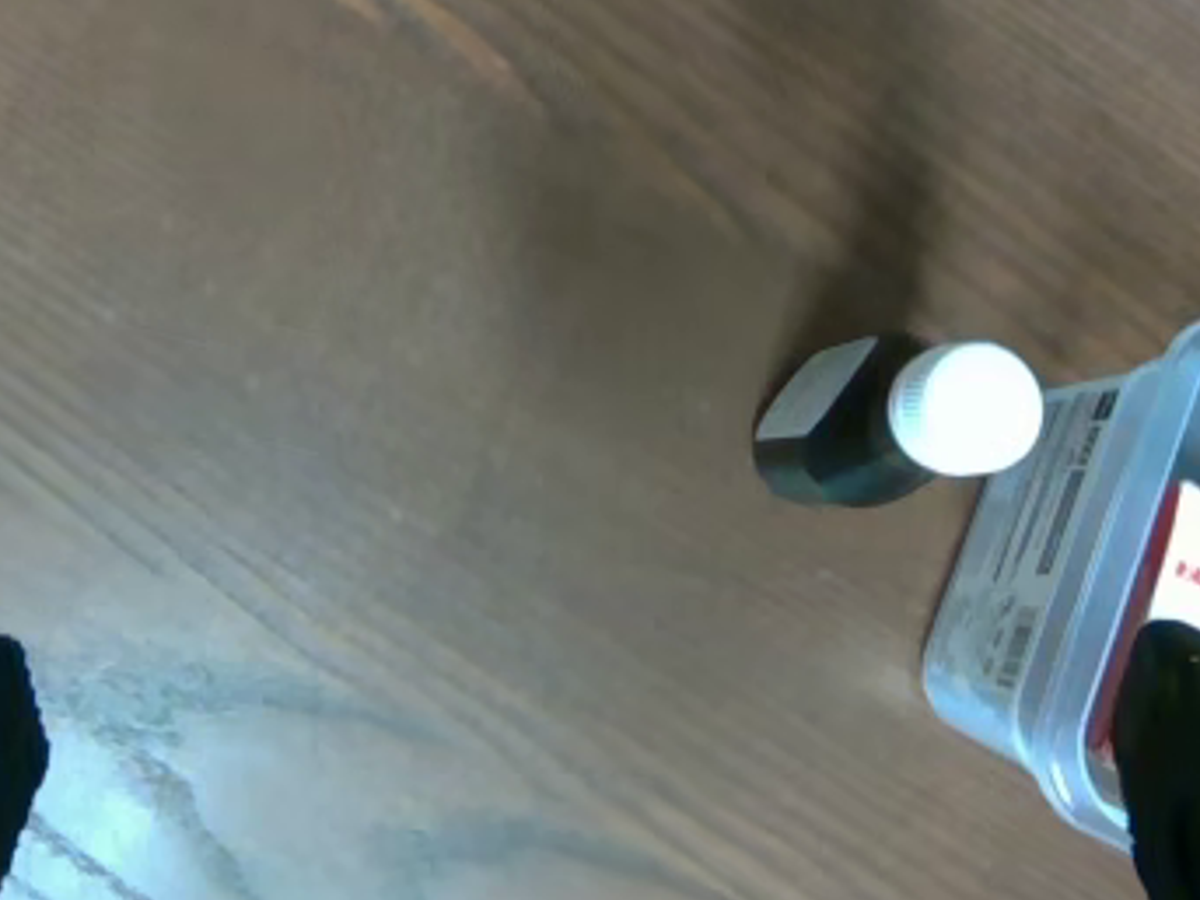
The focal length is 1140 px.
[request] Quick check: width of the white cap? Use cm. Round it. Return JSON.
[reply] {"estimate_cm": 3}
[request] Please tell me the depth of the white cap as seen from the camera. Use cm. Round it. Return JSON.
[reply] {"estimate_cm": 26}
